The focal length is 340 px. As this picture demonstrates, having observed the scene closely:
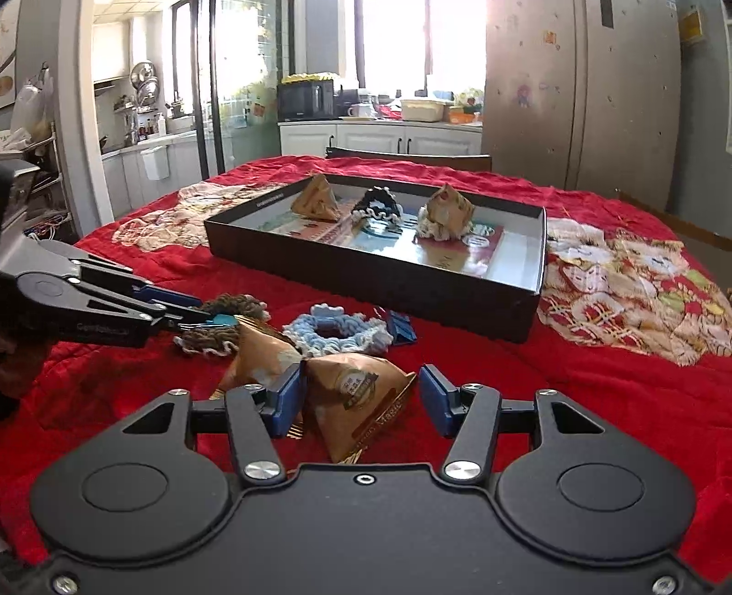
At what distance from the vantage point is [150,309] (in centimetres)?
18.1

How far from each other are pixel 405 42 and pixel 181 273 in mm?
2354

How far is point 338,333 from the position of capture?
8.76 inches

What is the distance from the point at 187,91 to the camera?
2.837m

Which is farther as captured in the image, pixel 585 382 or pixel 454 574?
pixel 585 382

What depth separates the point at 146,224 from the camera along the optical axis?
0.450m

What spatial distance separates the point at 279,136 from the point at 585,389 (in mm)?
2504

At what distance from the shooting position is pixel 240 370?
0.153m

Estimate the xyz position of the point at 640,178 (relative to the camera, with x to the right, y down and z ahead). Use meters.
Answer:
(1.170, -0.465, 1.034)

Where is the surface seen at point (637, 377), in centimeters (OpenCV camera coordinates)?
(18.6, 6.1, 17.2)

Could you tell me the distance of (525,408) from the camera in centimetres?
8.4

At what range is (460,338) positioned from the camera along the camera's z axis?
223 millimetres

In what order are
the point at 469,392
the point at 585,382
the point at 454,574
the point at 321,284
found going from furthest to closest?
the point at 321,284
the point at 585,382
the point at 469,392
the point at 454,574

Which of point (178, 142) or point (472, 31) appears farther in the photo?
point (178, 142)

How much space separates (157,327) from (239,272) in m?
0.137

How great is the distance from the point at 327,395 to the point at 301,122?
221.5cm

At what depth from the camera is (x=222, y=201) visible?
1.723ft
